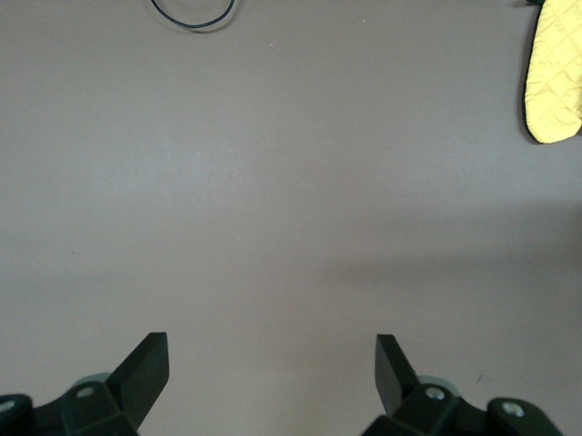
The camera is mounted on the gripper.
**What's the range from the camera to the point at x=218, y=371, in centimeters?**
Roughly 62.4 centimeters from the viewpoint.

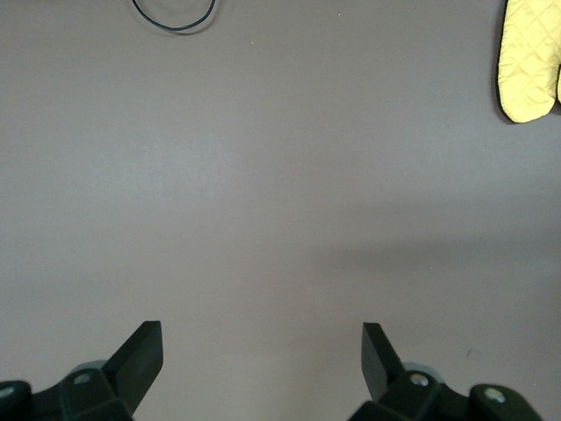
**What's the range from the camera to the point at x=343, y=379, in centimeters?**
Roughly 63.3 centimeters from the viewpoint.

